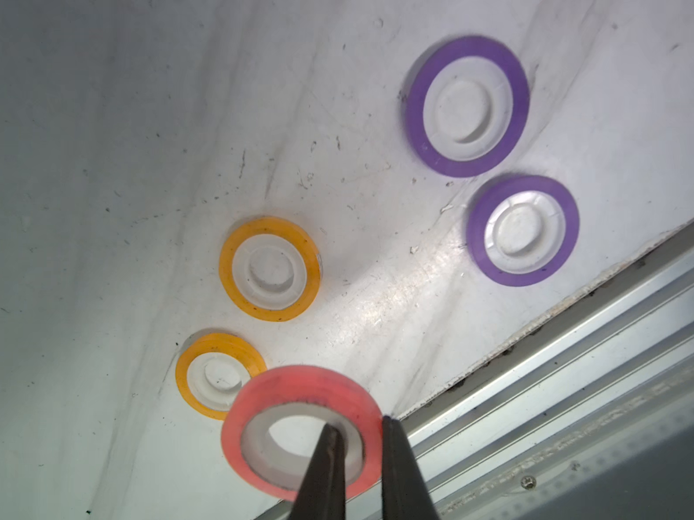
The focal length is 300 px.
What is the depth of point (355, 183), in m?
0.145
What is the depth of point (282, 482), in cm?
10.4
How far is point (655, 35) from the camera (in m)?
0.124
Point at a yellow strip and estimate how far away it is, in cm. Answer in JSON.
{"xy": [264, 226], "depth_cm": 15.0}
